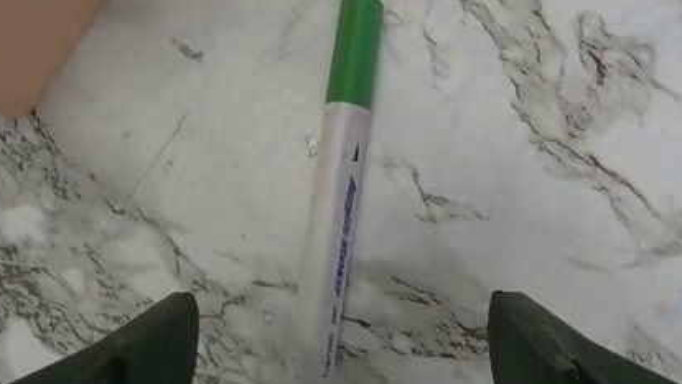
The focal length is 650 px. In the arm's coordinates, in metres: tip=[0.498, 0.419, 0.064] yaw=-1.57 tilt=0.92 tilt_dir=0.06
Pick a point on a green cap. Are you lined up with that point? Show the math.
Green cap: at (355, 68)
Where the gripper would land, going straight down: (358, 292)
Offset right in the image ≈ 0.001 m
Offset up in the image ≈ 0.063 m
Image right, in the arm's axes = (cos(yaw), sin(yaw)) = (cos(-1.57), sin(-1.57)) = (0.001, -1.000)
Image up, in the arm's axes = (-sin(yaw), cos(yaw)) = (1.000, 0.001)
Move = offset right * image right + offset up * image up = 0.001 * (0.001, -1.000) + 0.063 * (1.000, 0.001) = (0.063, -0.001) m
Goal = tip + move = (0.498, 0.419) + (0.063, -0.001) = (0.561, 0.418) m
Length of the move = sqrt(0.063^2 + (-0.001)^2) = 0.063 m
Lined up (within 0.02 m)? 0.063 >= 0.02, so no
